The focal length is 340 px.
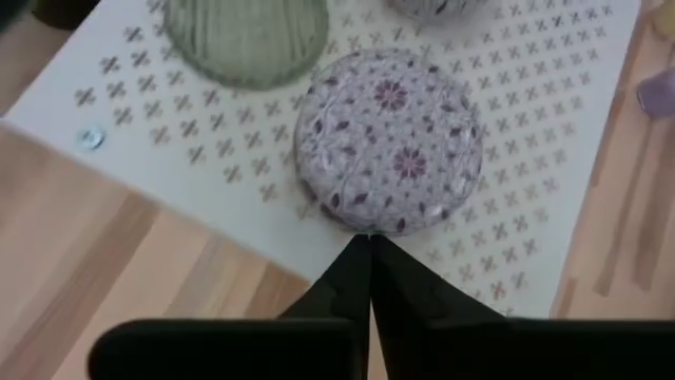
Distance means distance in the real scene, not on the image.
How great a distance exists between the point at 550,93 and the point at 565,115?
0.044ft

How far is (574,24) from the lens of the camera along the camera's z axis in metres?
0.181

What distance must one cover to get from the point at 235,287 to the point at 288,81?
185 millimetres

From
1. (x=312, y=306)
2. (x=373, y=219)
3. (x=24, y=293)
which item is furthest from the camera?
(x=24, y=293)

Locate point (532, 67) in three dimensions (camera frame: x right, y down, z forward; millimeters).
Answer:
(97, -64, 171)

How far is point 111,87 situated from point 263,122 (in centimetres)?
5.9

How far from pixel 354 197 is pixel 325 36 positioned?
0.283 feet

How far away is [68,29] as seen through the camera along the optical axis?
0.938 ft

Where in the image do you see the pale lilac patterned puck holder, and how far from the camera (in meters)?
(389, 138), 0.112 meters

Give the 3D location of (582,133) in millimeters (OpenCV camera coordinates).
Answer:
(119, -30, 166)

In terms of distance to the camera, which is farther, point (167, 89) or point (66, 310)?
point (66, 310)

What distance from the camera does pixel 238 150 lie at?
135mm

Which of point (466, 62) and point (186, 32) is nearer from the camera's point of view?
point (186, 32)

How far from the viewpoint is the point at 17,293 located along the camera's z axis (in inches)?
9.49

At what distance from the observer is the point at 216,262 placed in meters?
0.272

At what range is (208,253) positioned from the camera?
27.2cm

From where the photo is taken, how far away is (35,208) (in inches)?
10.02

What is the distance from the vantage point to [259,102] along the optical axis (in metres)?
0.141
